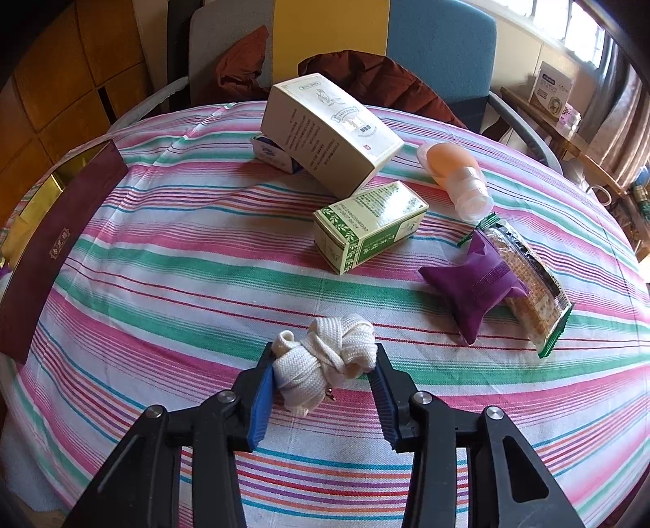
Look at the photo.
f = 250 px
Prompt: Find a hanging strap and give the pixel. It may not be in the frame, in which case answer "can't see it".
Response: can't see it

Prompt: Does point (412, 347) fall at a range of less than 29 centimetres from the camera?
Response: Yes.

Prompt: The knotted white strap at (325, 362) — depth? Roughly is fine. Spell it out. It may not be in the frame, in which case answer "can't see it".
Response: Ten centimetres.

